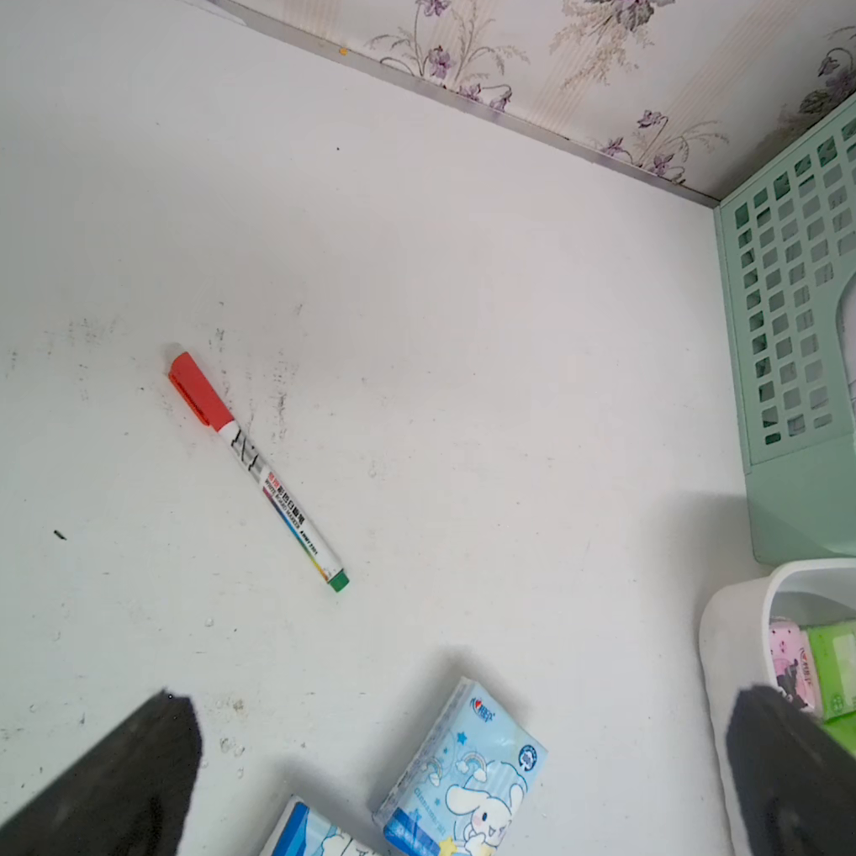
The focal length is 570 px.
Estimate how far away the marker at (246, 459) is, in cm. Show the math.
Actual size ≈ 14.2 cm
Edges: (174, 360), (342, 589)
Size in pixels = sqrt((342 - 174)^2 + (589 - 360)^2) = 284 px
Distance = focal length * actual size / size in pixels = 570 * 14.2 / 284 = 28.5 cm
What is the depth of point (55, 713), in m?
0.239
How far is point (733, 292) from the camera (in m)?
0.515
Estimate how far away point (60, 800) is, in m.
0.069
